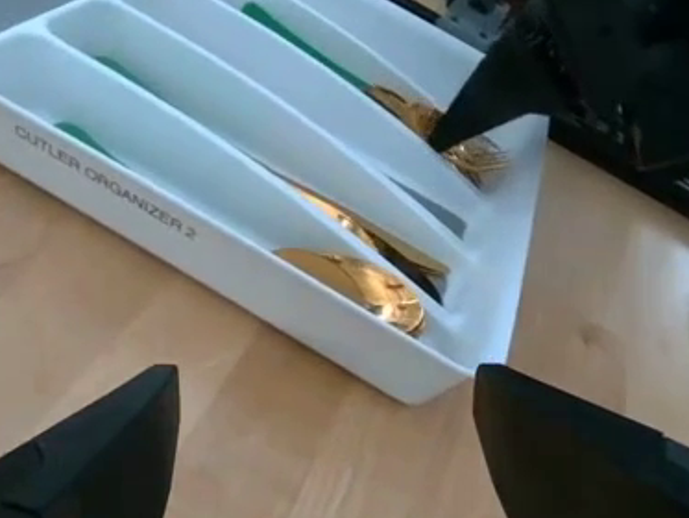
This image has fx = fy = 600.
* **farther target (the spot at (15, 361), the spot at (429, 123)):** the spot at (429, 123)
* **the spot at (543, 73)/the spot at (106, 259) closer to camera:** the spot at (106, 259)
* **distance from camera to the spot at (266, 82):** 0.38 m
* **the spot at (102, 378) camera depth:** 0.22 m
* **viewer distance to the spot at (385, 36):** 0.45 m
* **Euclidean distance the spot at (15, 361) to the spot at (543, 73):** 0.28 m
